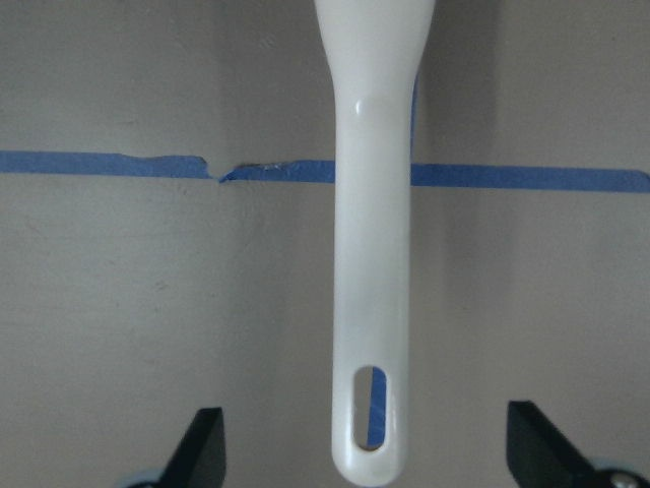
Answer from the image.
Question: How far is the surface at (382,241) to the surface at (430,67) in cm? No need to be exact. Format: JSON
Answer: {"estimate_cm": 9}

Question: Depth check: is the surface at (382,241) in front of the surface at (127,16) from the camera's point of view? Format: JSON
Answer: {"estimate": true}

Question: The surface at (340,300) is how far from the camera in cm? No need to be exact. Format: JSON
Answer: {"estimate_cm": 14}

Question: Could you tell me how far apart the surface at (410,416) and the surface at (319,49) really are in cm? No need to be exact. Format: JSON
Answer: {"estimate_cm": 19}

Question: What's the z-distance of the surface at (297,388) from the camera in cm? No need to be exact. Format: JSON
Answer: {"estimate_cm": 25}

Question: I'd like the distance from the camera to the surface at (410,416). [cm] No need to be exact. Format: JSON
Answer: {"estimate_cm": 25}

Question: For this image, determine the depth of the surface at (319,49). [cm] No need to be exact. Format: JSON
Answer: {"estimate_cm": 19}

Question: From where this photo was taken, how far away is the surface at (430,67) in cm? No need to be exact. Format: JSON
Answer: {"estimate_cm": 19}

